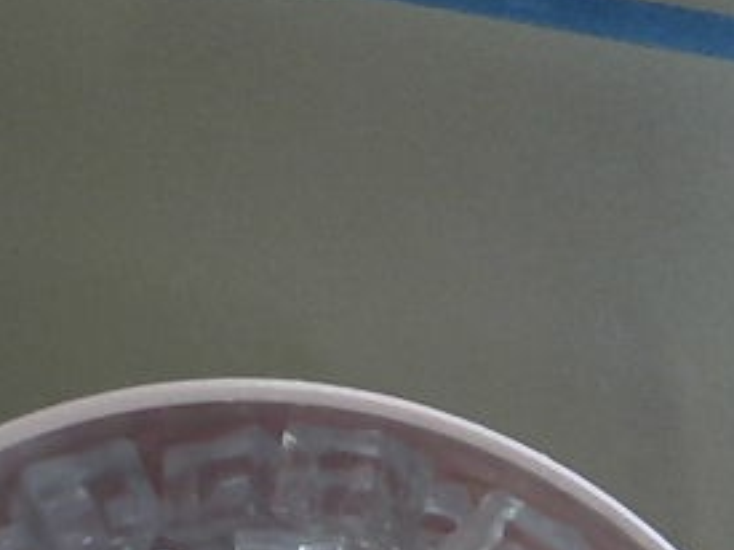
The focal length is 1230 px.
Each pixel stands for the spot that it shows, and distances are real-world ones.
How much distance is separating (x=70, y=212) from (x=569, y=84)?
4.79 inches

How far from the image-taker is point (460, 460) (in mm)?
218

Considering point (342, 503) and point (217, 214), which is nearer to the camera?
point (342, 503)

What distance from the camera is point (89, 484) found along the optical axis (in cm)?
23.7

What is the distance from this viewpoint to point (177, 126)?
0.949 feet

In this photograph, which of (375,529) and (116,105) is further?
(116,105)

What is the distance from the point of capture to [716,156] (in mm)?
299

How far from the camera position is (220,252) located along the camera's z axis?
0.291 meters

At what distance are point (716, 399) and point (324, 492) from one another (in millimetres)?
112

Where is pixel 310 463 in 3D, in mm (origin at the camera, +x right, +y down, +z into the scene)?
(-11, 36, 235)

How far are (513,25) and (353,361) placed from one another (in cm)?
8.8

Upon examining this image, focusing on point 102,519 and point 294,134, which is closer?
point 102,519

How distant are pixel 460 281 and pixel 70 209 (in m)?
0.094

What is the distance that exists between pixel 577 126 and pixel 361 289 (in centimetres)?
6.4

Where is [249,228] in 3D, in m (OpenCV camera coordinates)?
(-0.028, -0.011, 0.291)

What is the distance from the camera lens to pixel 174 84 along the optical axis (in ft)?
0.947

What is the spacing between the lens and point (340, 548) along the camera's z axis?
0.789ft

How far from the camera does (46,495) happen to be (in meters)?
0.237

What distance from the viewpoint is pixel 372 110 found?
0.292 meters

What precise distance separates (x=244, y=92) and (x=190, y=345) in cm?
6.1

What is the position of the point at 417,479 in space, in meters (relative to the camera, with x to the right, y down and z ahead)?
(0.009, 0.038, 0.231)
